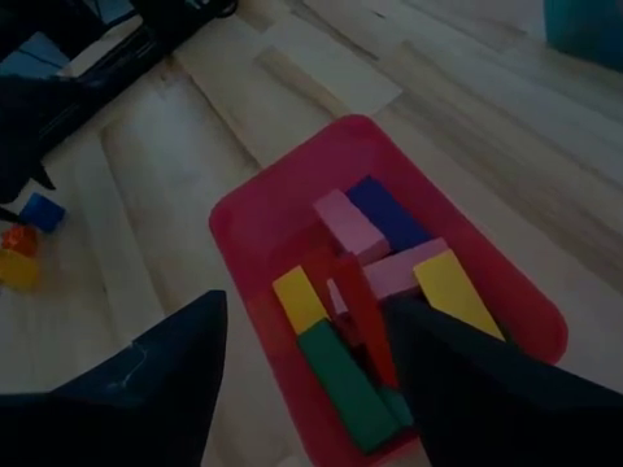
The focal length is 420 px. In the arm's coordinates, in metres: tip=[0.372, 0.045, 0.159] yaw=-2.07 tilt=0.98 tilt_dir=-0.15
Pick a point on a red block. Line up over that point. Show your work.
Red block: at (349, 278)
Going straight down, the gripper lands at: (424, 404)
Offset right in the image ≈ -0.020 m
Offset up in the image ≈ 0.057 m
Image right, in the arm's axes = (cos(yaw), sin(yaw)) = (cos(-2.07), sin(-2.07)) = (-0.479, -0.878)
Image up, in the arm's axes = (-sin(yaw), cos(yaw)) = (0.878, -0.479)
Move = offset right × image right + offset up × image up = -0.020 × (-0.479, -0.878) + 0.057 × (0.878, -0.479) = (0.060, -0.010) m
Goal = tip + move = (0.372, 0.045) + (0.060, -0.010) = (0.432, 0.035) m
Length of the move = √(0.060² + (-0.010)²) = 0.061 m
Lined up to begin with (within 0.02 m)? 0.061 ≥ 0.02, so no
